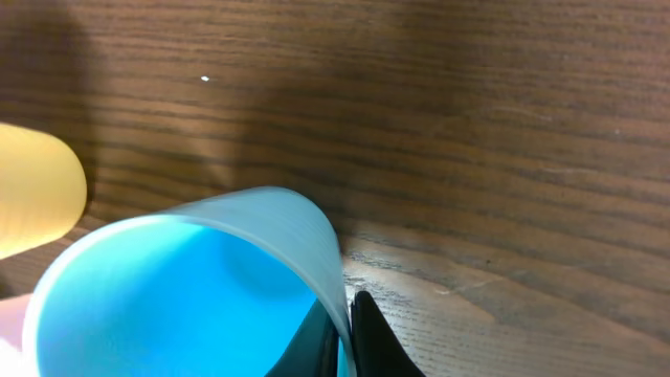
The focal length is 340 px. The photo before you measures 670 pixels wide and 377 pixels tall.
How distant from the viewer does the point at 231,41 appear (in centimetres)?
16.1

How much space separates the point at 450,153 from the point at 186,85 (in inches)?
5.10

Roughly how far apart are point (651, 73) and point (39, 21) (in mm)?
288

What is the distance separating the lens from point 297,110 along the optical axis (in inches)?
6.21

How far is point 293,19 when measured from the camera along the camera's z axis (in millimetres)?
156

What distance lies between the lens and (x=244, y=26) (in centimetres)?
16.0

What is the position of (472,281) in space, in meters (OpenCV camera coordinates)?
(0.060, 0.041, 0.150)

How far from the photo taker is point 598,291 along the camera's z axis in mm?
142

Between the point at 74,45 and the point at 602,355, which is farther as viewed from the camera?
the point at 74,45

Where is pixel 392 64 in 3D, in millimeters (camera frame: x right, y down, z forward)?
(24, -55, 150)

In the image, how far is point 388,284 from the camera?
156 mm

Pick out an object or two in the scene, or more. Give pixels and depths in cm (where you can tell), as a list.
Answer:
- light blue cup (190, 293)
- loose yellow cup (37, 189): 14.7 cm

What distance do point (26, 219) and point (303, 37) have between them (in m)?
0.144

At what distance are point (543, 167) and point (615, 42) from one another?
56mm

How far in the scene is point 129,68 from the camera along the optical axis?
170mm

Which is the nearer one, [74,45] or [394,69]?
[394,69]

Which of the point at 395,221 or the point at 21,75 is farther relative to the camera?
the point at 21,75

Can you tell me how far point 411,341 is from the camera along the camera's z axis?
156mm
